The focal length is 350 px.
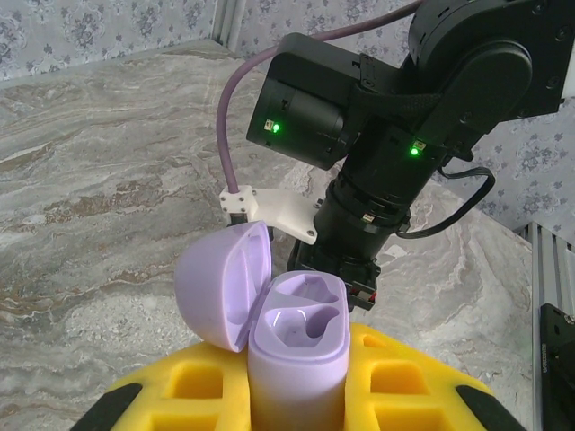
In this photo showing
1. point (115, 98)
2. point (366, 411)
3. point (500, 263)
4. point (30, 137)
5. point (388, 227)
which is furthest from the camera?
point (500, 263)

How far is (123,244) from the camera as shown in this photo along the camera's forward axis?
1.109 ft

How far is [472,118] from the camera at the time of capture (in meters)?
0.180

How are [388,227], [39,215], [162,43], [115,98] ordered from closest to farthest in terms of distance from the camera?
[388,227]
[39,215]
[115,98]
[162,43]

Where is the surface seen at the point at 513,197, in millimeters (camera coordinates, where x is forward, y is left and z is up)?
(652, -413, 34)

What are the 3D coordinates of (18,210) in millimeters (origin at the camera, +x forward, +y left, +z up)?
(325, 255, 5)

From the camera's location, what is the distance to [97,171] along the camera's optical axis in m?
0.387

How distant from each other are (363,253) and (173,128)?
1.112 ft

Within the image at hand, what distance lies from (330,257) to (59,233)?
0.251m

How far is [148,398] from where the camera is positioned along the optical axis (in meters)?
0.058

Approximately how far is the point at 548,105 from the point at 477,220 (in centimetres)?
45.4

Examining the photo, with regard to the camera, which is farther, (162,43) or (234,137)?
(162,43)

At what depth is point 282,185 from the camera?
0.476 metres

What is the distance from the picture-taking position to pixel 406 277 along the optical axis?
44.0 cm

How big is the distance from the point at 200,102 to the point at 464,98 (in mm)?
449

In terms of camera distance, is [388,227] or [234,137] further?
[234,137]

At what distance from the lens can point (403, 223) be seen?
0.256m

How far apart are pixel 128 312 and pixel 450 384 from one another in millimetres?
293

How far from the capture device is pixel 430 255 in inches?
19.12

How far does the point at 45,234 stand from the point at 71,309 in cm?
8.1

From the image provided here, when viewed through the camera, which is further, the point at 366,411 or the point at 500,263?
the point at 500,263

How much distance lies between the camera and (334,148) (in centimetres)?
21.7

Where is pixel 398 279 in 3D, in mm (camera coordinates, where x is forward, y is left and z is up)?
(433, -131, -78)
